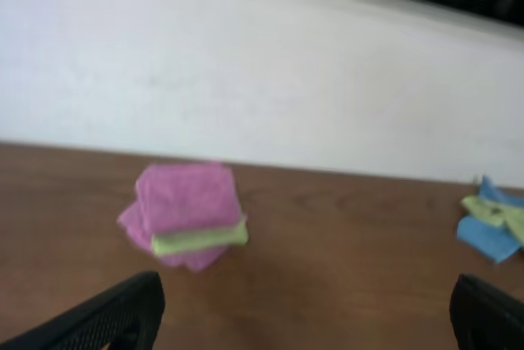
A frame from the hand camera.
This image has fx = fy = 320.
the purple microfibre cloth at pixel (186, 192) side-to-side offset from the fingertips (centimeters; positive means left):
+18.9
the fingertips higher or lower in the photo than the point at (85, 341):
higher
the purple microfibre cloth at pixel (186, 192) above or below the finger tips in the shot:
above
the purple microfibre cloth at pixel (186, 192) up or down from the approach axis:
down
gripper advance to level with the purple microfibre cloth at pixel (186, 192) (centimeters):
36.9
